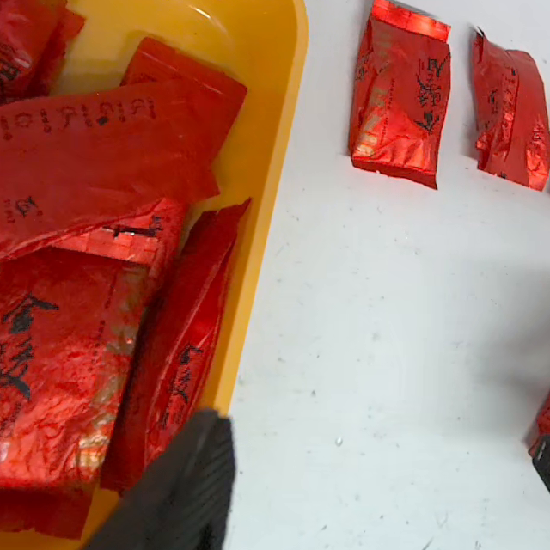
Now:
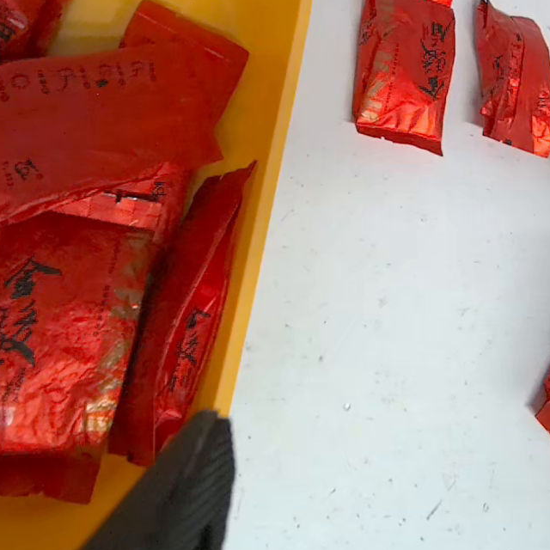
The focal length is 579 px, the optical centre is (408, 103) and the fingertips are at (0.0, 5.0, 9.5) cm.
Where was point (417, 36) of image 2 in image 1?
[413, 71]
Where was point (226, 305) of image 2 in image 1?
[219, 339]
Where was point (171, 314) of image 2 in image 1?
[165, 349]
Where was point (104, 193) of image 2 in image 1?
[102, 229]
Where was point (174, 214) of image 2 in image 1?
[171, 249]
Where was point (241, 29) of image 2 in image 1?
[240, 66]
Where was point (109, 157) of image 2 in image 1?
[108, 193]
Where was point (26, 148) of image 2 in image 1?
[27, 185]
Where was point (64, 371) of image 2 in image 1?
[59, 406]
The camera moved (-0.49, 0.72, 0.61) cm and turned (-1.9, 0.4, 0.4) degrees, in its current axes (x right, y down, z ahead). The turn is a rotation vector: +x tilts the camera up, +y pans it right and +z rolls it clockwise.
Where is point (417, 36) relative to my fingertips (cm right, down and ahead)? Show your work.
Match in image 1: (413, 71)
Lens distortion: small, but non-square pixels can throw off triangulation
Depth by eye ≈ 34.1 cm
Right of the camera ≈ 0.5 cm
Down from the camera ≈ -3.7 cm
From the fingertips = (right, down, depth) - fingertips = (0.5, -3.7, 34.1) - (0.0, 5.0, 9.5) = (0.5, -8.7, 24.6) cm
Would the fingertips close on that exact spot? no
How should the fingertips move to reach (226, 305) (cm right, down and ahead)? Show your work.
Match in image 1: (219, 339)
Lens distortion: small, but non-square pixels can throw off triangulation
Depth by eye ≈ 20.7 cm
Right of the camera ≈ -6.5 cm
Down from the camera ≈ 6.8 cm
From the fingertips = (right, down, depth) - fingertips = (-6.5, 6.8, 20.7) - (0.0, 5.0, 9.5) = (-6.5, 1.8, 11.2) cm
Would the fingertips close on that exact spot? no
